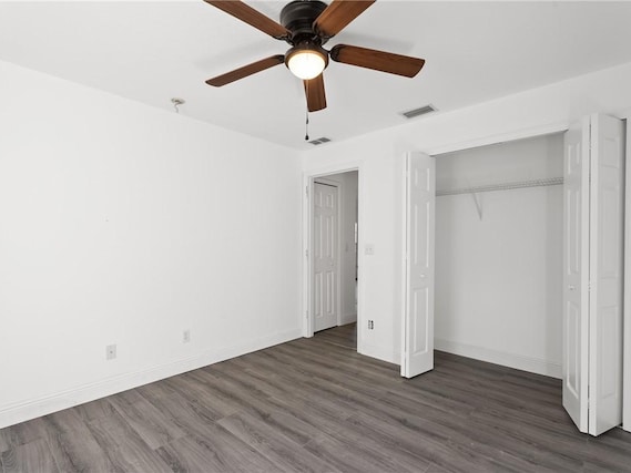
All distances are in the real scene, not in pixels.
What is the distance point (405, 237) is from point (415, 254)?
0.20m

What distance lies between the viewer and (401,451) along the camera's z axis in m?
2.22

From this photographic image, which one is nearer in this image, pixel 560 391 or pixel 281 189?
pixel 560 391

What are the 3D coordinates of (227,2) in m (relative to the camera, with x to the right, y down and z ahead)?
(-0.37, -0.98, 1.42)

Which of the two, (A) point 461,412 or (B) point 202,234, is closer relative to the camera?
(A) point 461,412

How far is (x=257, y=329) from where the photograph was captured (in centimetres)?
417

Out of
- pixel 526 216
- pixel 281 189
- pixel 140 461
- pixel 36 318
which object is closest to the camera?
pixel 140 461

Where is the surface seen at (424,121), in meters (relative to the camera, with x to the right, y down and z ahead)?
(1.13, -1.20, 3.62)

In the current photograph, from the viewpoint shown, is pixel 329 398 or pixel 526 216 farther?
pixel 526 216

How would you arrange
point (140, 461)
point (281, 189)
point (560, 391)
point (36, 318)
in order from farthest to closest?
1. point (281, 189)
2. point (560, 391)
3. point (36, 318)
4. point (140, 461)

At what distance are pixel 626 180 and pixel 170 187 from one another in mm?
3731

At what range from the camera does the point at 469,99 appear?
3.13m

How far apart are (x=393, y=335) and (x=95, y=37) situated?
12.1 feet

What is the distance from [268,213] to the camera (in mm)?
4314

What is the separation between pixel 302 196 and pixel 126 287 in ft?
8.16

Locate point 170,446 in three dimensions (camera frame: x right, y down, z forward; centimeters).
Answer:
(-96, 139, 222)

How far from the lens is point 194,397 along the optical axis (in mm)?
2918

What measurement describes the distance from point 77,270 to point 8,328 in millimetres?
578

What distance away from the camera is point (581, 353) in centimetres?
246

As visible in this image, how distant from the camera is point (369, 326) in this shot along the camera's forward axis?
405 centimetres

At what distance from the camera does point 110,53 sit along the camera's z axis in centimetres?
230

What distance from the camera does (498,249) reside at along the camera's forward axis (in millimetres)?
3845

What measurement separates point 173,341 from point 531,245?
3.79 meters
